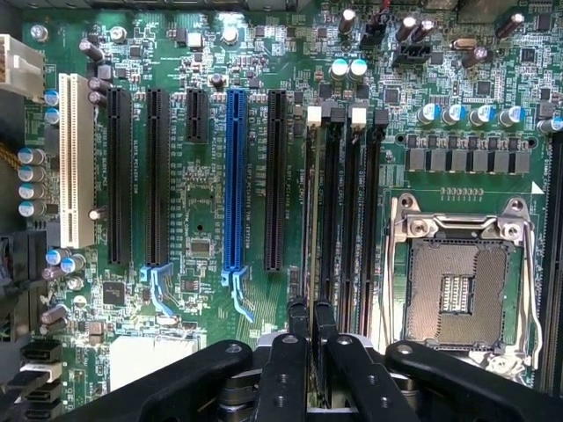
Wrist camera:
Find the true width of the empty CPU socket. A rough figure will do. My estimate is 0.05 m.
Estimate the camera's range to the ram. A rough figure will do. I'd say 0.18 m.
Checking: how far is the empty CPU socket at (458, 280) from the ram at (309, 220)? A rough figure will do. Approximately 0.08 m.
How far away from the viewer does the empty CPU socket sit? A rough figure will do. I'd say 0.18 m.
